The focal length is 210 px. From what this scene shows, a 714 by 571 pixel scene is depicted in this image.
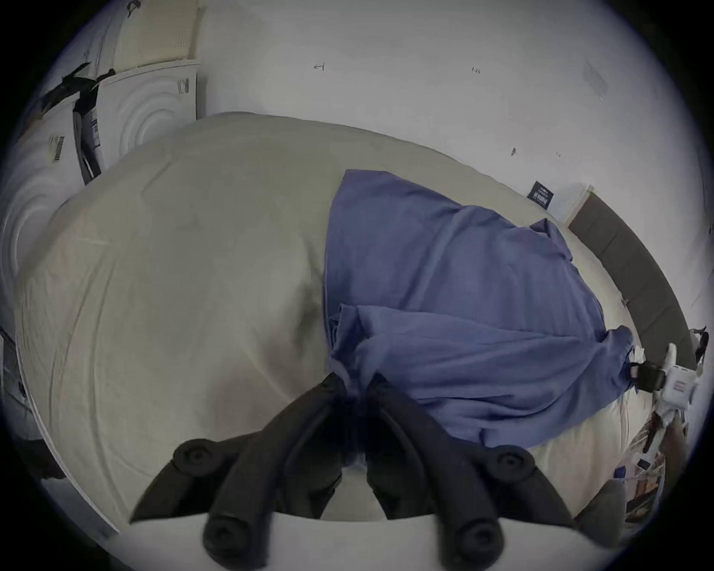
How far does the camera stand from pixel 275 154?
31.2 centimetres

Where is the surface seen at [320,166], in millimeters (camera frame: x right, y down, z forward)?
(-61, -195, 305)

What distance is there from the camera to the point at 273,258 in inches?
6.55

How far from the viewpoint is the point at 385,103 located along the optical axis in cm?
67.4

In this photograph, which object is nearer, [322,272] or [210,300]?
[210,300]

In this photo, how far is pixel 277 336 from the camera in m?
0.13

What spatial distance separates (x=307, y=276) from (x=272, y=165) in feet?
0.76

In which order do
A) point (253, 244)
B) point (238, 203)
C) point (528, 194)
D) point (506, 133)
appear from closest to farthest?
point (253, 244), point (238, 203), point (506, 133), point (528, 194)

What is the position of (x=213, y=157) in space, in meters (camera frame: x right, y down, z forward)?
(-0.260, -0.232, 0.276)

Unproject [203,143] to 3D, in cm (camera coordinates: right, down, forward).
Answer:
(-36.0, -33.3, 32.8)

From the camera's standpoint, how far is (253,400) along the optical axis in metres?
0.10

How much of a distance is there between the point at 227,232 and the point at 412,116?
0.94 meters

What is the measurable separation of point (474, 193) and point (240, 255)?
534 mm

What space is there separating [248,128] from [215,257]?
1.828 feet

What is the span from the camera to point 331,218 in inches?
8.41

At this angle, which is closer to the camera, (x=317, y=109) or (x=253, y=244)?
(x=253, y=244)

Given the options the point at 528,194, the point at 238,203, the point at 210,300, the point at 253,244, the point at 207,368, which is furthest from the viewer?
the point at 528,194

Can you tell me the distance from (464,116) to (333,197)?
907mm

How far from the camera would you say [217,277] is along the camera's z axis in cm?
14.4

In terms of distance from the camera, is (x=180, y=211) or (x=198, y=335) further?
(x=180, y=211)

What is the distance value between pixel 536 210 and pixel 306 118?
112.1cm

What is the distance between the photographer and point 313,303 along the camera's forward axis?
154 millimetres

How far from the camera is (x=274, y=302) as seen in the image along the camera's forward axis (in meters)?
0.14
